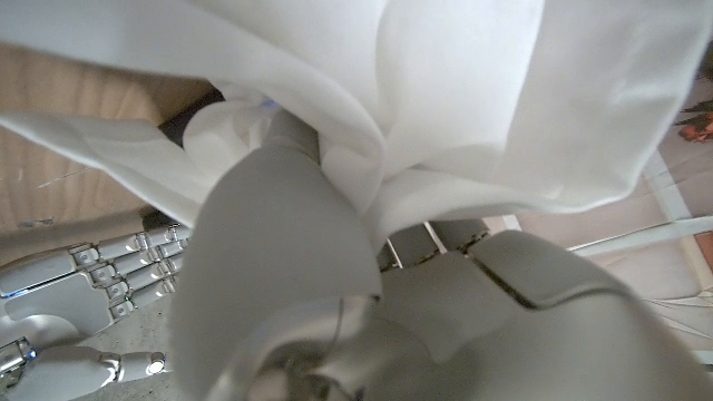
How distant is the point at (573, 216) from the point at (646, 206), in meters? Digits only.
0.073
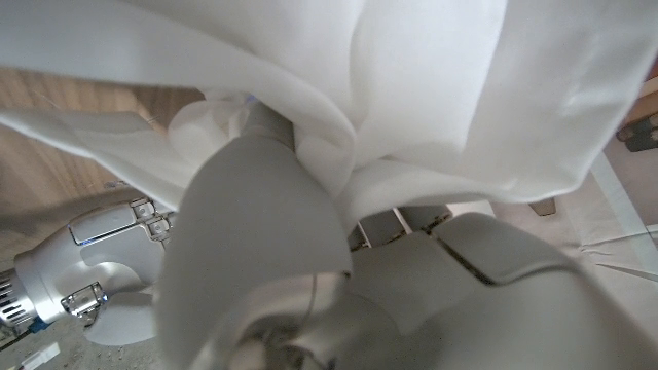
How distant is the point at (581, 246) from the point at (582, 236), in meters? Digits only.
0.013
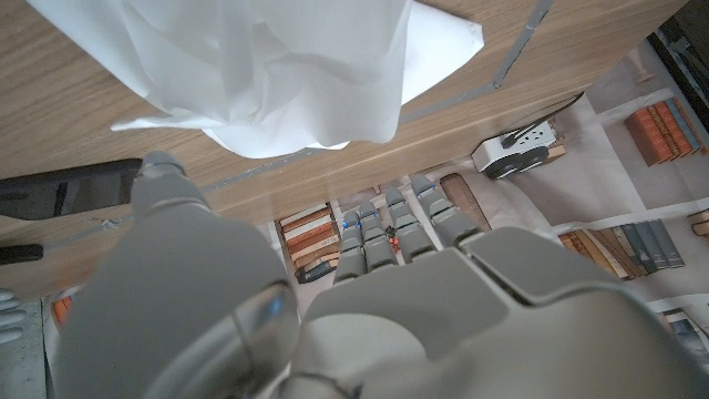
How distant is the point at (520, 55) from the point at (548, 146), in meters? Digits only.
0.338
